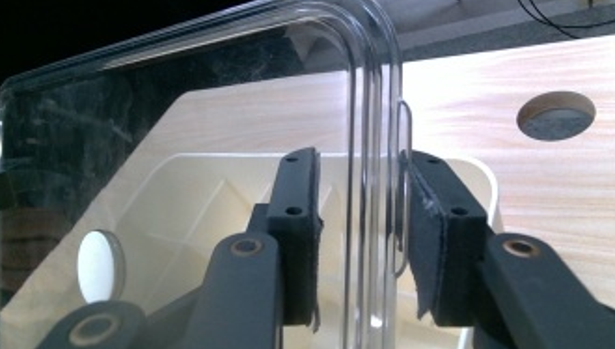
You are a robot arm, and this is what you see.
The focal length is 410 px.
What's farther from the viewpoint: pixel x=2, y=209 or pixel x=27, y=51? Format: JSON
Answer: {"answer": "pixel x=27, y=51"}
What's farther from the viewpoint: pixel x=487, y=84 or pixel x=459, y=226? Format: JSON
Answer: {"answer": "pixel x=487, y=84"}
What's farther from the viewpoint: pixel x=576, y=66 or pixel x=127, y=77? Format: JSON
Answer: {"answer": "pixel x=576, y=66"}
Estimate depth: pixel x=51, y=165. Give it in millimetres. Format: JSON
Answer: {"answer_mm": 272}
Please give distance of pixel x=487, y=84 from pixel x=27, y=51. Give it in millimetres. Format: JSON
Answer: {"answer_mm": 1293}
